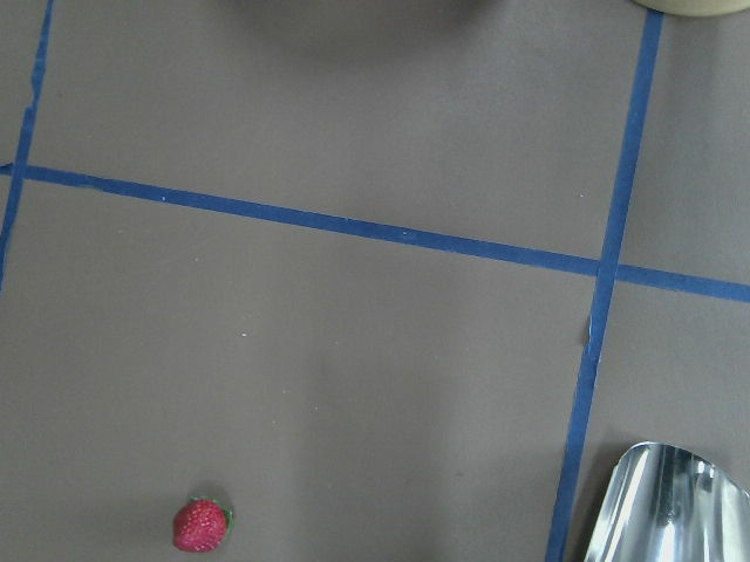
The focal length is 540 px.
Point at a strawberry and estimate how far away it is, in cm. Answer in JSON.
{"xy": [202, 523], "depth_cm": 32.9}
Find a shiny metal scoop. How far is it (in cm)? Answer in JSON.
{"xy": [673, 508], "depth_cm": 30.7}
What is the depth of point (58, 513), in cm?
36.6
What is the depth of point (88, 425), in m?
0.365
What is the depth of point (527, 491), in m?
0.325
